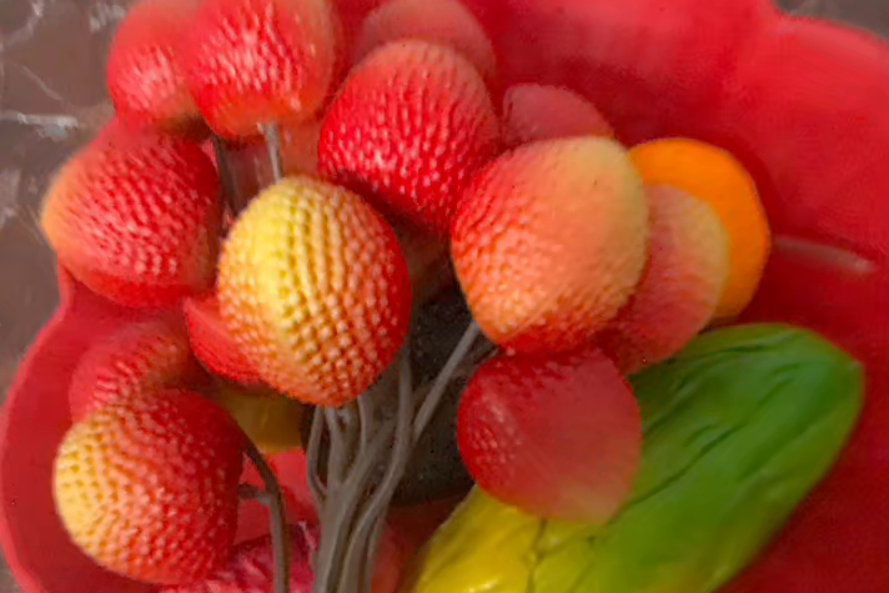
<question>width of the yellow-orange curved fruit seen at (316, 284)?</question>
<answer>0.034 m</answer>
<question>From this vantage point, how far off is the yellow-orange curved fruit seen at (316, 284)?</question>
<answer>0.151 m</answer>
